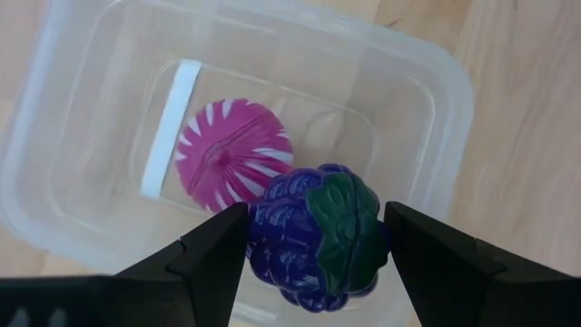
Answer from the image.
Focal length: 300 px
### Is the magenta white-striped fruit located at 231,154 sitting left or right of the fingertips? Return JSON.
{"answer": "left"}

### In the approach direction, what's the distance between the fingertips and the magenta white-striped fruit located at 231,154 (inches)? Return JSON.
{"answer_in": 1.1}

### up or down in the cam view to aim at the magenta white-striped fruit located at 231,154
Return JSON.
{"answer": "up"}

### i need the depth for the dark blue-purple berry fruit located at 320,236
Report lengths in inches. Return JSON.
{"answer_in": 3.5}

